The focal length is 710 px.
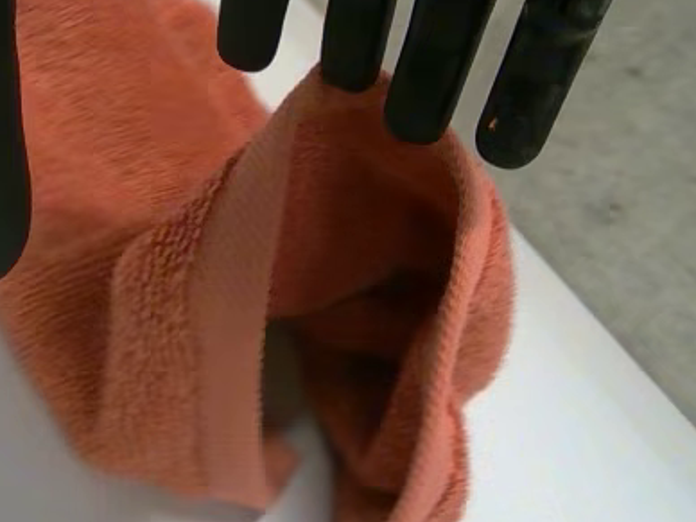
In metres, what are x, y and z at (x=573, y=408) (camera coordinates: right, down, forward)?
(0.138, 0.091, 0.465)

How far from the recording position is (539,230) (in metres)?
0.688

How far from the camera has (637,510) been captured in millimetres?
411

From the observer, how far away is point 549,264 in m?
0.685

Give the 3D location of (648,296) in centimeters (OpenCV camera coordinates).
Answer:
(26.0, 3.0, 65.6)

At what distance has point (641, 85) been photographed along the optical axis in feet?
2.092

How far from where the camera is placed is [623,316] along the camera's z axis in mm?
666

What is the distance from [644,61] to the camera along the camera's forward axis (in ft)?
2.083

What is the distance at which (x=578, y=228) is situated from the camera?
673 mm

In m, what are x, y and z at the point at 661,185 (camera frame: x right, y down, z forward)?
(0.267, -0.066, 0.641)

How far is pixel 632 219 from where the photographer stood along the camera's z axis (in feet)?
2.145

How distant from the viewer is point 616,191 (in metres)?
0.657
